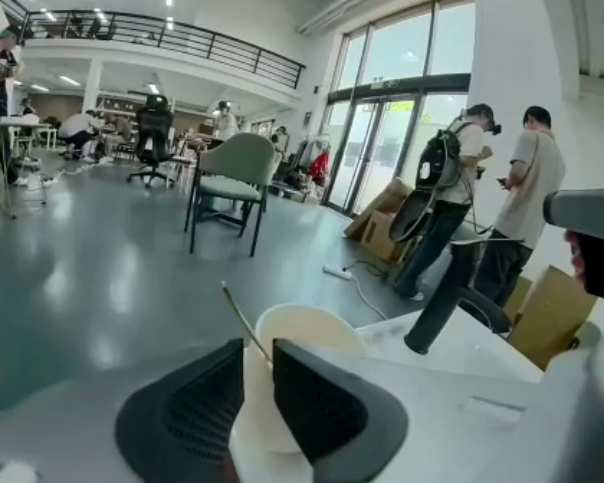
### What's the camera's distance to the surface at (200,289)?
Approximately 99.4 centimeters.

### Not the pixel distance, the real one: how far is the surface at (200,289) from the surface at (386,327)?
~92.0 centimeters

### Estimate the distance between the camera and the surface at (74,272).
Around 68.2 centimeters.

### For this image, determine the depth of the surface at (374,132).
Roughly 380.5 centimeters from the viewpoint.

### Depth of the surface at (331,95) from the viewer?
Close to 468.0 centimeters.

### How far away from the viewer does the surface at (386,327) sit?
The camera is 34.2 centimeters from the surface at (386,327).

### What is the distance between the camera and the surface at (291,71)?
Somewhere near 507.2 centimeters.

